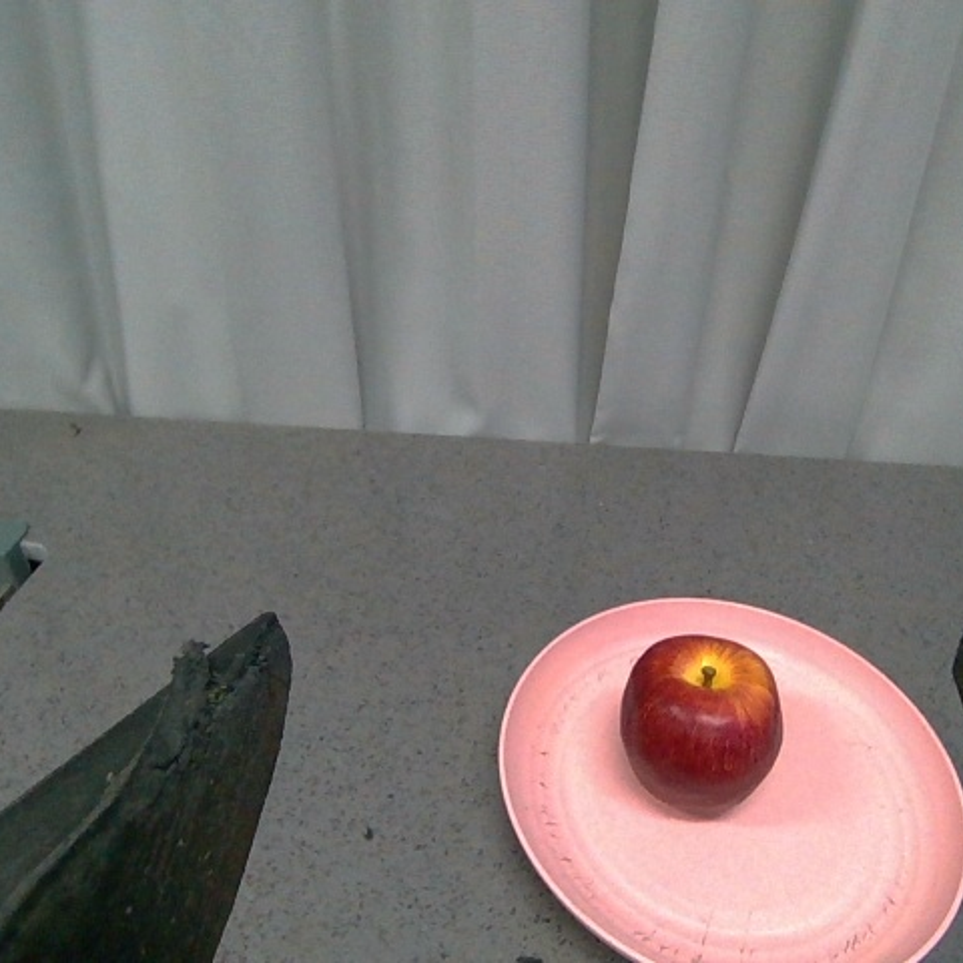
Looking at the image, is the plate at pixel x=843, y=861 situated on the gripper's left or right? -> right
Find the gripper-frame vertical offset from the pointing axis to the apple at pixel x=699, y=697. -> 8 inches down
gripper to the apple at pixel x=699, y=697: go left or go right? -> right
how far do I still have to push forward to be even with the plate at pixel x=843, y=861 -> 6 inches
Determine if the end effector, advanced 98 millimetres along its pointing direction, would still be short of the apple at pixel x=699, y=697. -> yes
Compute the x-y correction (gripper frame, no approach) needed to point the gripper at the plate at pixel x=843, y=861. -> 5 inches right, 11 inches down
